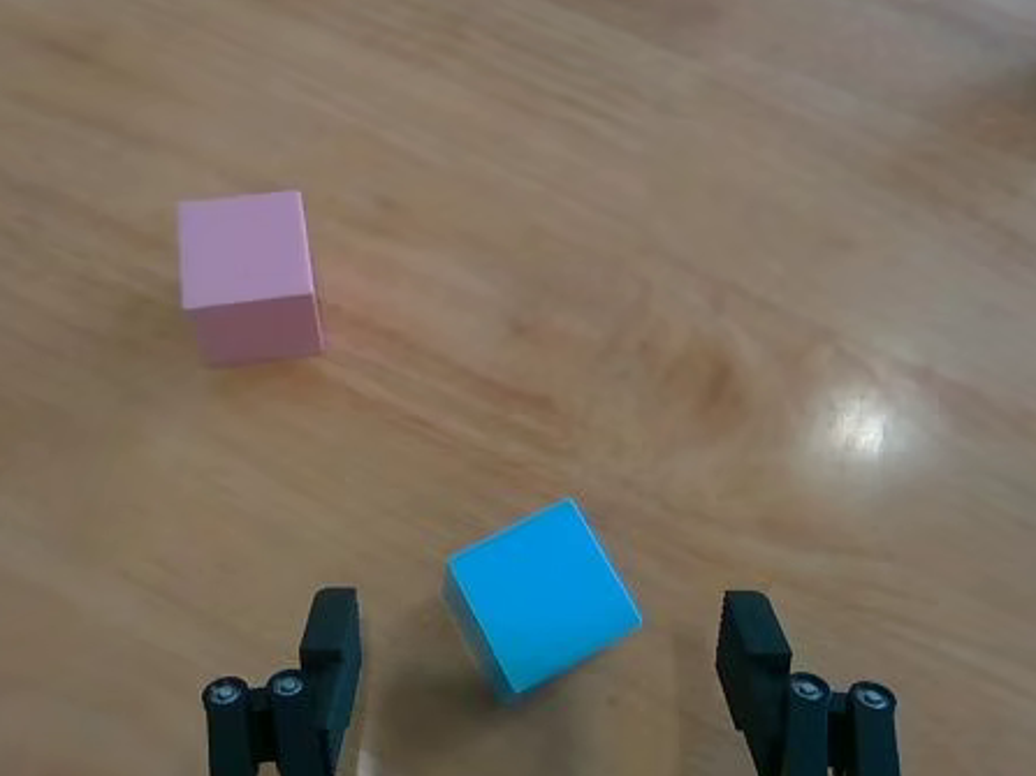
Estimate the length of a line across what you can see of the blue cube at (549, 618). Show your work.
True size ≈ 3.0 cm
Edge pixels: (503, 532), (576, 666)
Size in the image = √((576 - 503)² + (666 - 532)²) = 153 px
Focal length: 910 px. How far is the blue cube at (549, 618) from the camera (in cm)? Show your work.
Depth = focal length × true size / size in the image = 910 × 3.0 / 153 = 17.8 cm
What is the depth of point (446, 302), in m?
0.246
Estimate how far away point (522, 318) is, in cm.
24.6
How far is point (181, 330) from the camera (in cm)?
23.6
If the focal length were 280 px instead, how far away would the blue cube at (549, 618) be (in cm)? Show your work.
Depth = focal length × true size / size in the image = 280 × 3.0 / 153 = 5.5 cm
